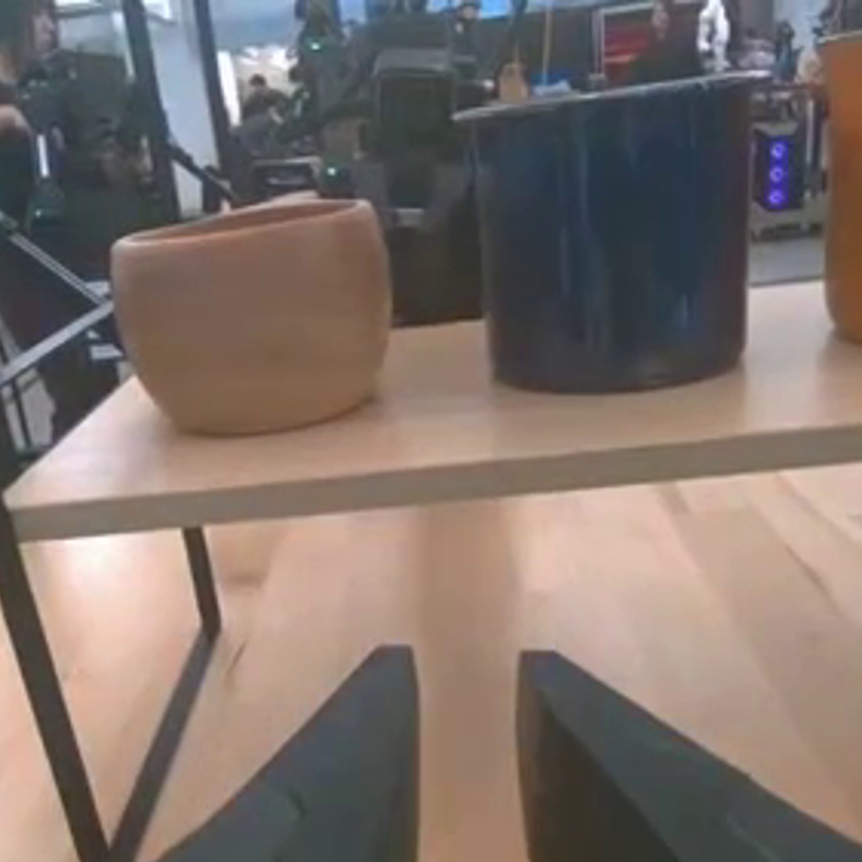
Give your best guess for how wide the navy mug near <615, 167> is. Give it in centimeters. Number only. 8.5
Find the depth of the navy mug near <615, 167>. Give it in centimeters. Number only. 29.5
